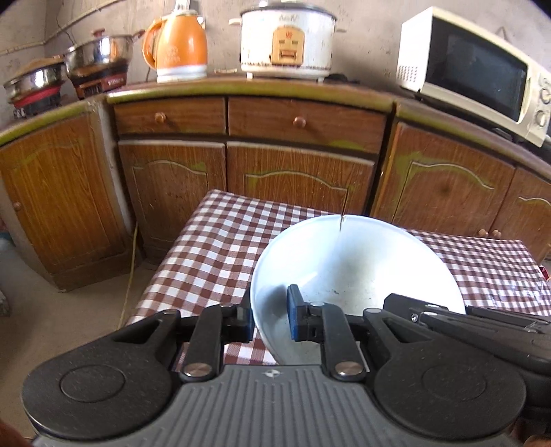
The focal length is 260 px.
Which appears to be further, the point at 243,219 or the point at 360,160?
the point at 360,160

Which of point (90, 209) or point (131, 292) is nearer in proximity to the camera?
point (90, 209)

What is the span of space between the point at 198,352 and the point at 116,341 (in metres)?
0.030

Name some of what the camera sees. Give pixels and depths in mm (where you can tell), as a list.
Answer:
- checked table [214, 254]: 407 mm
- white bowl [358, 265]: 175 mm
- microwave [472, 69]
- orange kettle [179, 43]: 544 mm
- white rice cooker [286, 38]: 488 mm

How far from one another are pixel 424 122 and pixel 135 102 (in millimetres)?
714

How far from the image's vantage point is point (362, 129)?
1.656ft

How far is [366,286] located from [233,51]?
1029 mm

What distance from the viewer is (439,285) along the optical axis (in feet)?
0.457

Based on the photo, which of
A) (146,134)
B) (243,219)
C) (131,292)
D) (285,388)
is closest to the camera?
(285,388)

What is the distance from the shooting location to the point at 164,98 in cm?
54.4

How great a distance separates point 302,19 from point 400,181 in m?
0.465

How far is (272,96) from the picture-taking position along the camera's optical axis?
504 mm

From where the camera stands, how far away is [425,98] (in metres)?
0.509

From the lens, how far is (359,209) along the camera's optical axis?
0.622m

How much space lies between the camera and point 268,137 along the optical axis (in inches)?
22.23

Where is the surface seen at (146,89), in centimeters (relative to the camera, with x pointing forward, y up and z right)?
(53.2, 37.8, -33.2)

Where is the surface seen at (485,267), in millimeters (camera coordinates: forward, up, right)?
(415, -72, 457)

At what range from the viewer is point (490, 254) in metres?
0.452
